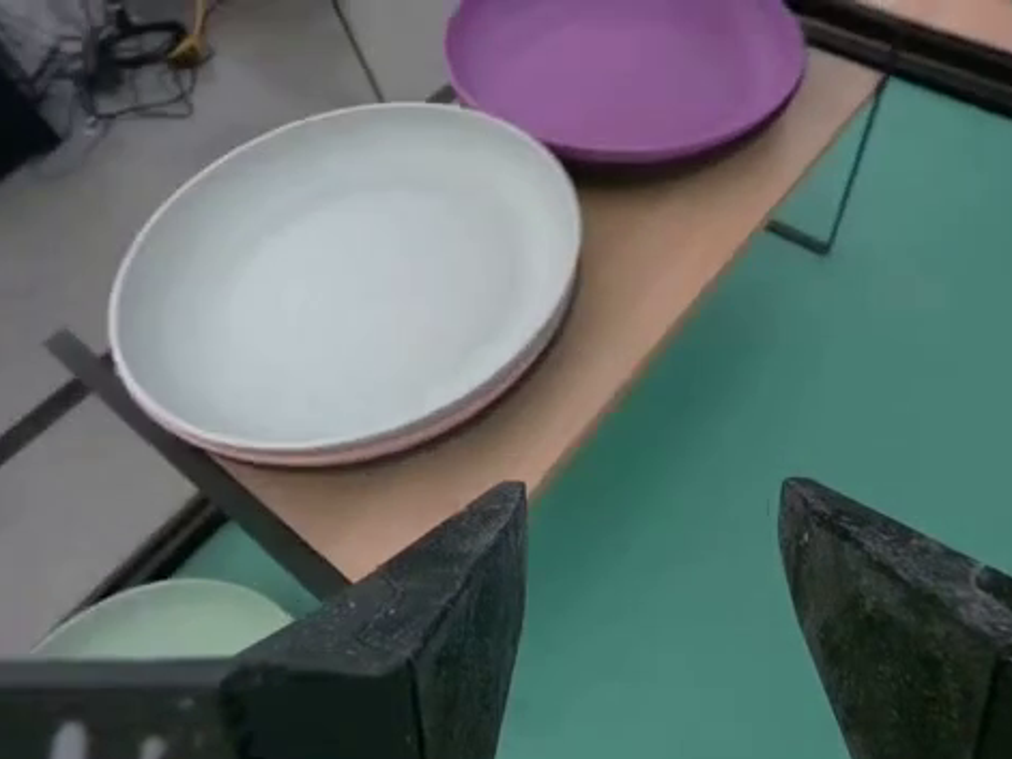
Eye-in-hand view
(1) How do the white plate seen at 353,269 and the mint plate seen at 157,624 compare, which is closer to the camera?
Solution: The white plate is nearer.
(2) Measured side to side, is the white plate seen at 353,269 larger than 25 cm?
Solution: no
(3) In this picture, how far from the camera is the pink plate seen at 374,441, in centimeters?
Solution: 24.5 cm.
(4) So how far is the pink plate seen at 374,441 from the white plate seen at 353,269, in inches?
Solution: Somewhere around 4.3 in.
